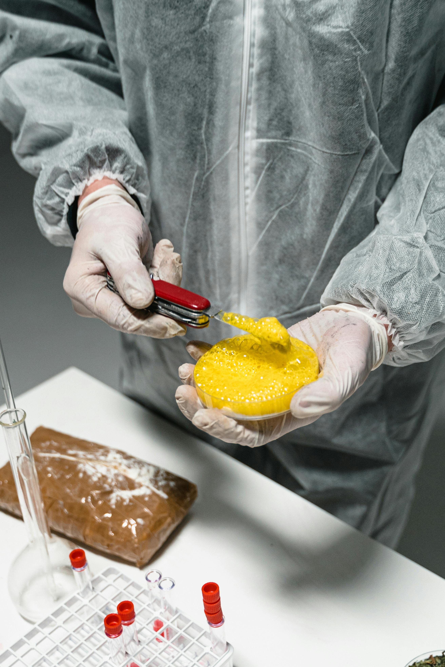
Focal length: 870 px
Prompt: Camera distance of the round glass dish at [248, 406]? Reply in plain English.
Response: I'd estimate 63.3 cm.

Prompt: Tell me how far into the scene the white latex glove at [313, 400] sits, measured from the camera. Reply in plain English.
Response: It's roughly 61.1 cm from the lens.

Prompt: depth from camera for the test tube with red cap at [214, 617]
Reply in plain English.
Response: That's 62.2 cm.

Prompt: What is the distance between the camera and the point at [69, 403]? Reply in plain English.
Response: 94.6 cm from the camera.

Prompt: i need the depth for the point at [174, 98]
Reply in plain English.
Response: The camera is 79.0 cm from the point at [174, 98].

